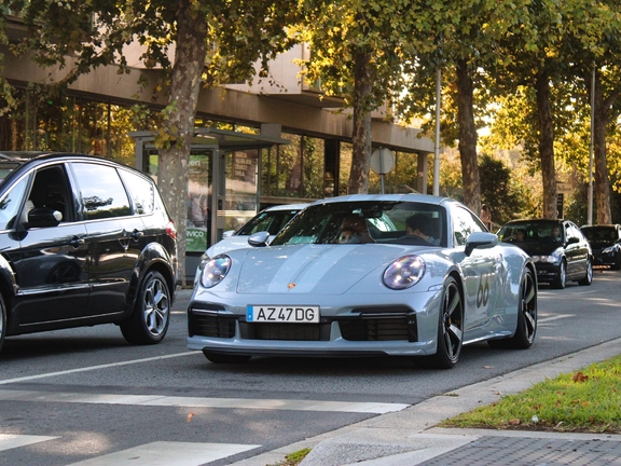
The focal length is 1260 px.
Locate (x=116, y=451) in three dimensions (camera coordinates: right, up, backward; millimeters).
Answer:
(-942, -1062, -6156)

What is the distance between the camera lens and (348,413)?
291 inches

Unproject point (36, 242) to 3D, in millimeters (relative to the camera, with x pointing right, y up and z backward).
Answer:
(-2221, -74, -10242)

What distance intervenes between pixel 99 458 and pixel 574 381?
3651 millimetres

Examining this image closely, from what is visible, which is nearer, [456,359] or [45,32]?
[456,359]

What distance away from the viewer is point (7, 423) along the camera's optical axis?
6.99m

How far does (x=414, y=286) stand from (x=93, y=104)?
23.4m

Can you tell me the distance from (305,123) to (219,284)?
3279 centimetres

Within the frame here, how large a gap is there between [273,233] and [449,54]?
1412cm

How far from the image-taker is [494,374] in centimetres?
964

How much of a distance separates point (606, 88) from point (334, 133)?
1460cm

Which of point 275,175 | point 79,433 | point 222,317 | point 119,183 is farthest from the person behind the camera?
point 275,175

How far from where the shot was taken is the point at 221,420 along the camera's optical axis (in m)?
7.14

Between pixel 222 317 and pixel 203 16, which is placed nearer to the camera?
pixel 222 317

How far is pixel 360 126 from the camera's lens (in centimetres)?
3145

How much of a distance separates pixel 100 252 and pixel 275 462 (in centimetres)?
560

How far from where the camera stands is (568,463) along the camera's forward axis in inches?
210

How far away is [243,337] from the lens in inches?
364

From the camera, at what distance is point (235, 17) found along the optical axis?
2419 centimetres

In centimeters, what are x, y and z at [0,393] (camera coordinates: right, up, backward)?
(-202, -104, -825)

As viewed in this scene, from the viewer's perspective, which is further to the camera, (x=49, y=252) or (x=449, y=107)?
(x=449, y=107)

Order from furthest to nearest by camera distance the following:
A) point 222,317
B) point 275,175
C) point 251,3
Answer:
point 275,175
point 251,3
point 222,317

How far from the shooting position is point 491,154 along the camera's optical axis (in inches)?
2863
